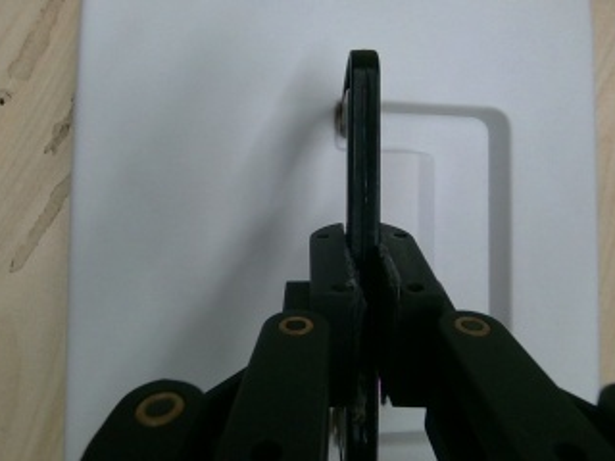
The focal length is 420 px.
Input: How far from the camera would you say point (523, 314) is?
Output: 0.146 m
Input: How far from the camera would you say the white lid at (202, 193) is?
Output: 0.140 m
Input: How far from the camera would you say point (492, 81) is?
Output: 0.146 m
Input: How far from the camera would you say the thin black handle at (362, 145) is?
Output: 0.092 m
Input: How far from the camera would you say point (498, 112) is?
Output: 0.146 m
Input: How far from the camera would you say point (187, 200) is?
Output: 0.140 m
